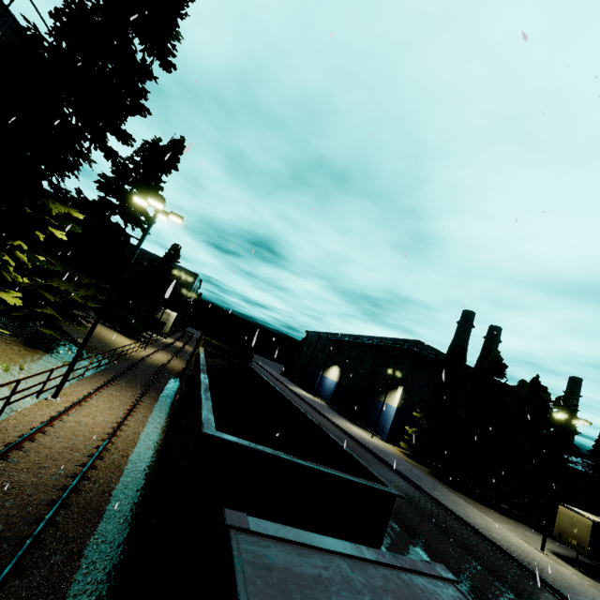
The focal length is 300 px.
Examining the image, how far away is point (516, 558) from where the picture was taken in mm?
17516

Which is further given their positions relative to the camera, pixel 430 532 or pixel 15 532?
pixel 430 532

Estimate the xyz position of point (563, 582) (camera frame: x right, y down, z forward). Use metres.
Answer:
(14.86, 15.91, 16.89)

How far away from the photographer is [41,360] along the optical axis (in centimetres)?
1619

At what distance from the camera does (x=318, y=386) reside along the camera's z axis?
72188 mm

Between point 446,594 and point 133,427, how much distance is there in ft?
47.2

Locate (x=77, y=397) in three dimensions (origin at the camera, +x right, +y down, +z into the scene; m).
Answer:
(-10.58, 4.61, 14.26)

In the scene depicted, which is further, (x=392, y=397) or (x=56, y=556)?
(x=392, y=397)

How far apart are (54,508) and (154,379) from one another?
1652 cm

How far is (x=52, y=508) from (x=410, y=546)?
47.9ft

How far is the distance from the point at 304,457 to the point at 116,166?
22.7m

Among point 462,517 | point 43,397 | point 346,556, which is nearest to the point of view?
point 346,556

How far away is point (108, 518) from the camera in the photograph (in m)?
7.82

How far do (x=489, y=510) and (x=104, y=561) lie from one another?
3388 cm

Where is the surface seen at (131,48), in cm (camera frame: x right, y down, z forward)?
(-761, -1138, 1356)

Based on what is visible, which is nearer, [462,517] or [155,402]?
[155,402]

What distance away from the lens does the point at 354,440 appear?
35.4 metres

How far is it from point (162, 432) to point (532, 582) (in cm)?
2074

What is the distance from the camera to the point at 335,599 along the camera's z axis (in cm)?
210

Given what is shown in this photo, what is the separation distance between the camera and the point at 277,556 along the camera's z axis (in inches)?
90.5

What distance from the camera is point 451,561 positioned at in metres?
14.3

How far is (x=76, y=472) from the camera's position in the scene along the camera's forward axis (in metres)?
8.98

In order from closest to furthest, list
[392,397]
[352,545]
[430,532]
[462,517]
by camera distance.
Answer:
[352,545], [430,532], [462,517], [392,397]
